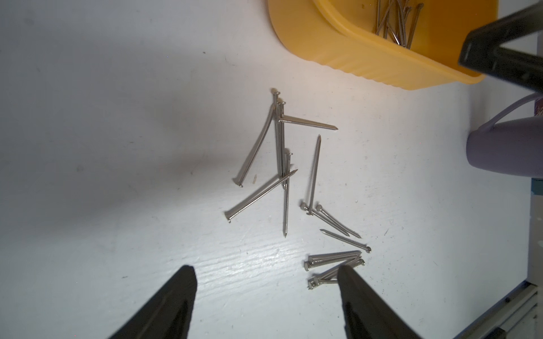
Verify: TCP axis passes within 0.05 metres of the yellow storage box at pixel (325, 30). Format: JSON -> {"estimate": false}
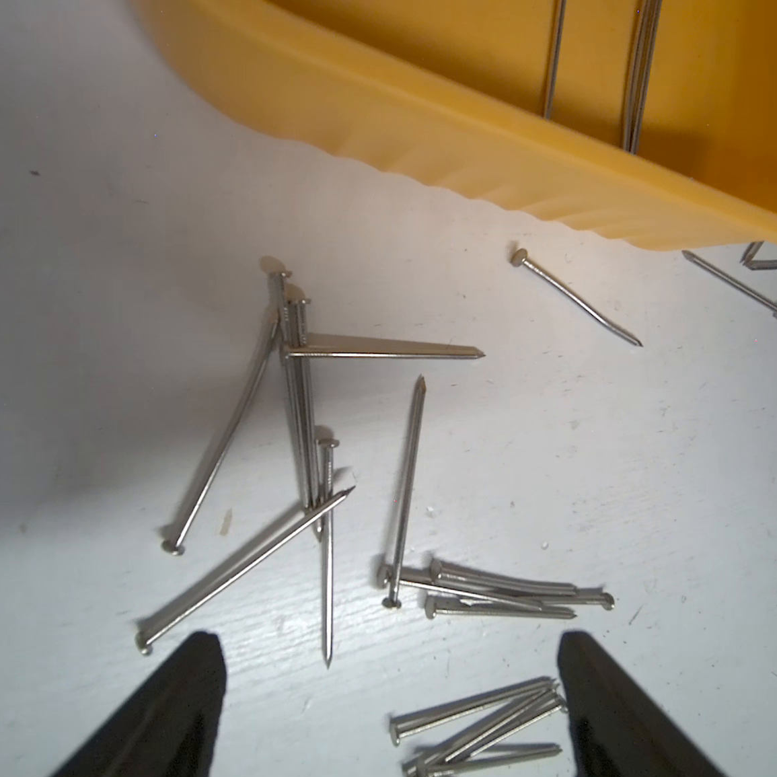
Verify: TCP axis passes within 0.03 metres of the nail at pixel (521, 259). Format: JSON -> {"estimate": false}
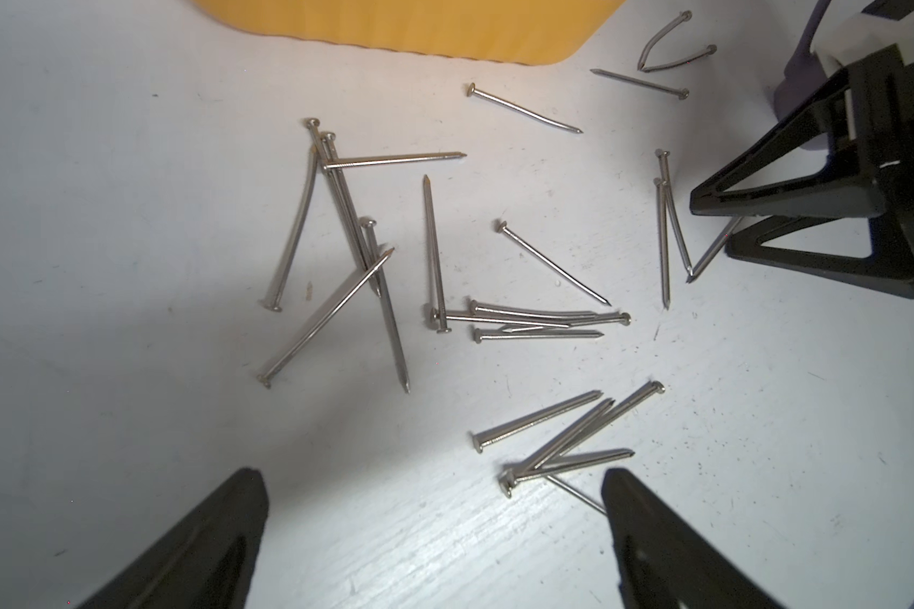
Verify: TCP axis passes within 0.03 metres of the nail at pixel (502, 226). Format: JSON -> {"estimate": false}
